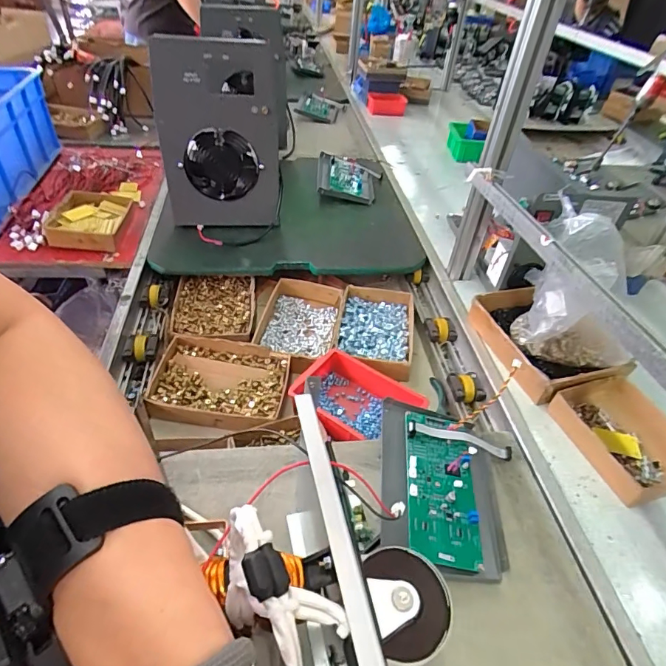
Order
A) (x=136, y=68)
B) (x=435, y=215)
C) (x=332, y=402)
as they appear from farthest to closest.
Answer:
(x=136, y=68) → (x=435, y=215) → (x=332, y=402)

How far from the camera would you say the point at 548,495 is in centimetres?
60.4

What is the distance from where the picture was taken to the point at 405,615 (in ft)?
1.080

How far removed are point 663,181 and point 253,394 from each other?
4.963ft

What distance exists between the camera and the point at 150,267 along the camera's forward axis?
91.9 centimetres

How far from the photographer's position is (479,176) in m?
0.807

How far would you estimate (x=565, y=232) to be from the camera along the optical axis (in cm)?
63.8

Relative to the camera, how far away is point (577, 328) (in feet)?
2.431

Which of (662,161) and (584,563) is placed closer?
(584,563)

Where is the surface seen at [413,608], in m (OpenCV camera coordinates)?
(0.060, 0.206, 0.332)

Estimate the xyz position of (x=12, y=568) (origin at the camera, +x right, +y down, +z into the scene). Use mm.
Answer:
(-145, 106, 201)

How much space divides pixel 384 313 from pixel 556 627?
60.5 centimetres

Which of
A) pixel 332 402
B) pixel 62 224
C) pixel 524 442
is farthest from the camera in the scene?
pixel 62 224

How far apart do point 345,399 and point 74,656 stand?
0.634m

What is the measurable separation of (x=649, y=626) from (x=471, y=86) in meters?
2.226

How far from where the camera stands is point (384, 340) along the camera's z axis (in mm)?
885

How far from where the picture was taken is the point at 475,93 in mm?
2056

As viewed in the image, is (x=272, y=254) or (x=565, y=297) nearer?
(x=565, y=297)

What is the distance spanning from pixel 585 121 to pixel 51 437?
7.993 ft

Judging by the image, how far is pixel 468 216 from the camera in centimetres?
86.9

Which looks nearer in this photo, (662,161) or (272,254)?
(272,254)

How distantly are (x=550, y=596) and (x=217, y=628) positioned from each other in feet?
1.526

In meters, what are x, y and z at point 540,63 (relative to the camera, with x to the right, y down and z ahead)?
(0.336, -0.435, 0.719)
